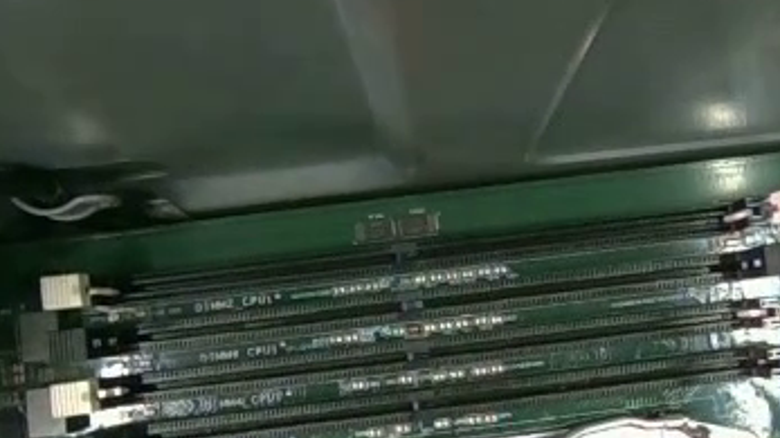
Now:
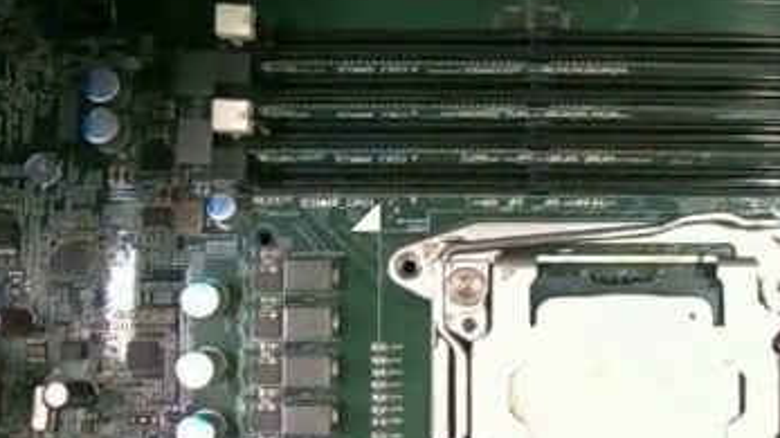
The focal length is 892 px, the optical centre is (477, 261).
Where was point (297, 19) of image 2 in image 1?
[145, 258]
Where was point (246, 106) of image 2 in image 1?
[88, 387]
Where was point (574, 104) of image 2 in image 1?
[452, 316]
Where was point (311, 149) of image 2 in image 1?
[176, 399]
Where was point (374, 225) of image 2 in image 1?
out of view
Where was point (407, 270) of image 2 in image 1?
out of view
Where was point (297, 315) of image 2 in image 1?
out of view
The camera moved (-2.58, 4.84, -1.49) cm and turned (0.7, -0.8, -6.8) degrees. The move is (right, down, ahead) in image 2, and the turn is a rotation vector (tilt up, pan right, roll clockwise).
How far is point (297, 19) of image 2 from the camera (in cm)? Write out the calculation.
In image 1: (145, 258)
Lens distortion: small
With the camera's turn undone = (145, 258) rotated by (-0.7, 0.8, 6.8) degrees = (161, 231)
Parallax in y = 231 - 19 = 212 px
Pixels from centre = 231 - 261 = -30 px
Depth = (focal length × move down - pixels from centre × move ahead) / parallax = (892 × 4.84 - (-30) × (-1.49)) / 212 = (4317.28 - 44.7) / 212 = 4272.58 / 212 = 20.2 cm
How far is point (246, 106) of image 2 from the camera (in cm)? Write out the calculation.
In image 1: (88, 387)
Lens distortion: small
With the camera's turn undone = (88, 387) rotated by (-0.7, 0.8, 6.8) degrees = (89, 351)
Parallax in y = 351 - 106 = 245 px
Pixels from centre = 351 - 261 = 90 px
Depth = (focal length × move down - pixels from centre × move ahead) / parallax = (892 × 4.84 - 90 × (-1.49)) / 245 = (4317.28 - (-134.1)) / 245 = 4451.38 / 245 = 18.2 cm
